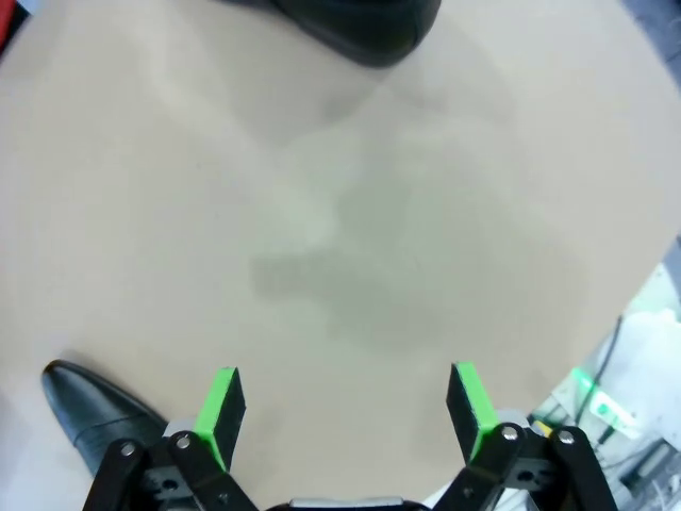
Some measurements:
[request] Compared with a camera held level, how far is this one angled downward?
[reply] around 81 degrees
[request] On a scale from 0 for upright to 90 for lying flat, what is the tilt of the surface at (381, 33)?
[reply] around 14 degrees
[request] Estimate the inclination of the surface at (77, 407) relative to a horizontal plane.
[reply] around 20 degrees
